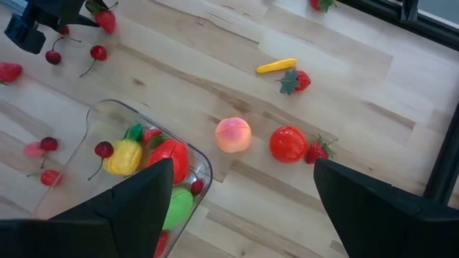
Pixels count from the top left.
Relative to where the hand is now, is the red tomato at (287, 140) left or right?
right
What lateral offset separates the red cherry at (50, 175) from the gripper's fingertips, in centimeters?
left 28.3 cm
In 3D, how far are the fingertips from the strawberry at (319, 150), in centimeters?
25.9 cm
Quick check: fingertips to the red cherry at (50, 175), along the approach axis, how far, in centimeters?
21.1 cm
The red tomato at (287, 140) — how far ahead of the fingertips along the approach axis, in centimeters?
20.8 cm
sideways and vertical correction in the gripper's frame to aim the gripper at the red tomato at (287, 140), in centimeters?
right 7.3 cm, down 7.7 cm
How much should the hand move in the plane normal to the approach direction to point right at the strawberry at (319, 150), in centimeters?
right 12.1 cm, down 9.3 cm
